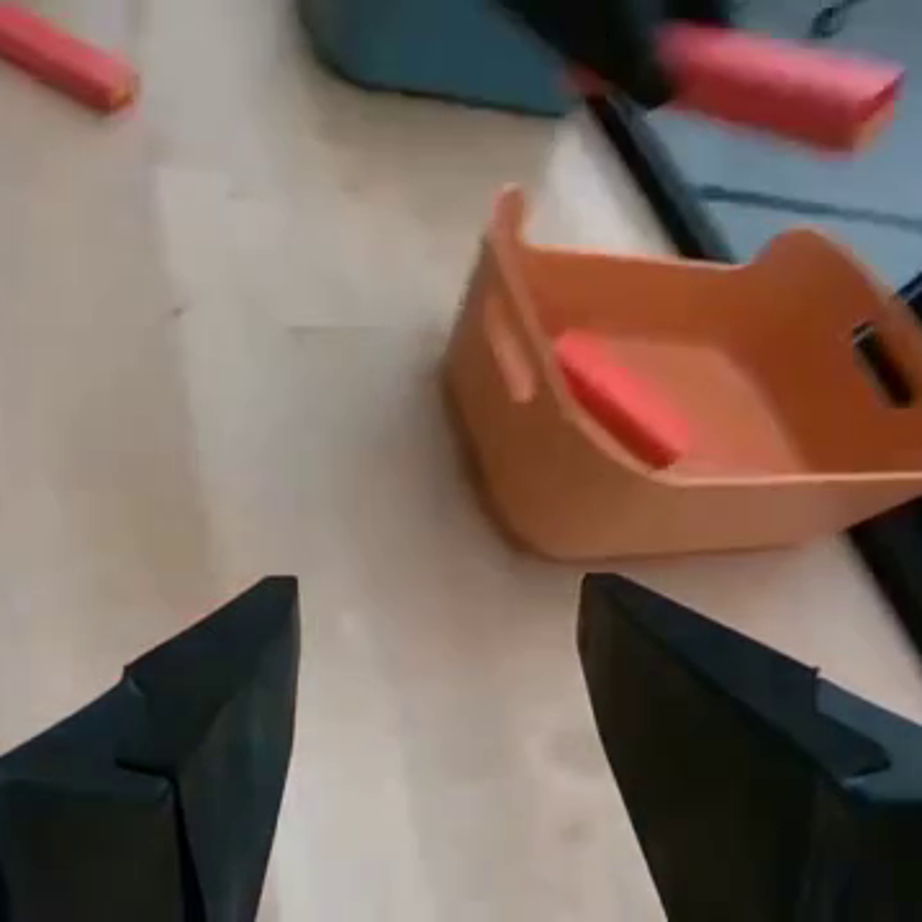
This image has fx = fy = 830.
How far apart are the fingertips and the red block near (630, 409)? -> 28.8 cm.
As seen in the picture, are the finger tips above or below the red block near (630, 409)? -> Below.
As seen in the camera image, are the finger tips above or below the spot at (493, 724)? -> Above.
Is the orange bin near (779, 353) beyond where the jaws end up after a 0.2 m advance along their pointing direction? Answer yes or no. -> Yes.
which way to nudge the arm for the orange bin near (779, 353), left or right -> Right.
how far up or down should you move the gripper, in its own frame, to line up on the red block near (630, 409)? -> 5.3 cm down.
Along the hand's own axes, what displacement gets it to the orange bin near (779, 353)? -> 19.5 cm right / 3.7 cm down / 30.9 cm forward.
